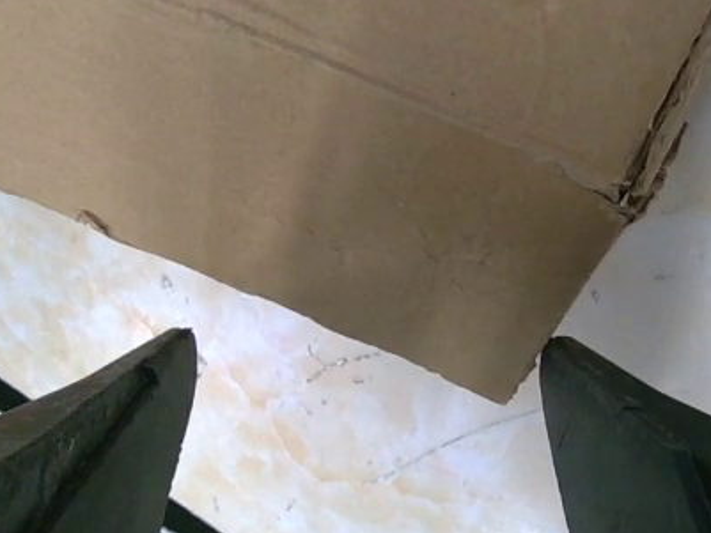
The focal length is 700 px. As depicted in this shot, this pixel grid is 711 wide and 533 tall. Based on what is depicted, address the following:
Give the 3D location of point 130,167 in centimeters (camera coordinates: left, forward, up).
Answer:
(4.7, 14.7, 2.1)

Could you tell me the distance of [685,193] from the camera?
167 millimetres

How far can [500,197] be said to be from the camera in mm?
128

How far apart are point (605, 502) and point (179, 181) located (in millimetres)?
100

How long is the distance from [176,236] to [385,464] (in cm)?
11.4

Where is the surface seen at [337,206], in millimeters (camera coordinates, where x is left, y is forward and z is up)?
(3, 138, 12)

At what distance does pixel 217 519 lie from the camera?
26.4 centimetres

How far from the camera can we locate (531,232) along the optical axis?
0.130 meters

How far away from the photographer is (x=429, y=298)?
0.141 m

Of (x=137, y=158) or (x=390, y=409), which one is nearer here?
(x=137, y=158)

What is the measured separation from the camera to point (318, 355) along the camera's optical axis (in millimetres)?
223

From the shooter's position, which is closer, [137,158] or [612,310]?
[137,158]

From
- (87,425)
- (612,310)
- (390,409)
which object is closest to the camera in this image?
(87,425)

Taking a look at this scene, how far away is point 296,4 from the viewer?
12.3 centimetres

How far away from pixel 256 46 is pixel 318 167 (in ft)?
0.082

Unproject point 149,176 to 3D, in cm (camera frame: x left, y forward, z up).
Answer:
(4.3, 14.6, 1.9)

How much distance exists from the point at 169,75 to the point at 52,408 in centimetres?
6.8

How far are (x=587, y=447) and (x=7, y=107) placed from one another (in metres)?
0.133

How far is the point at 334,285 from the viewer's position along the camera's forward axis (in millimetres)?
146

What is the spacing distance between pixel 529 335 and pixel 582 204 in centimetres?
3.0

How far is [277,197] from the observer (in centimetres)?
14.0

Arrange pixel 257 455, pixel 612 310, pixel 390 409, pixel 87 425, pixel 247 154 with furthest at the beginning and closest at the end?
pixel 257 455 > pixel 390 409 > pixel 612 310 > pixel 247 154 > pixel 87 425

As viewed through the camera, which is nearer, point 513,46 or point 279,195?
point 513,46
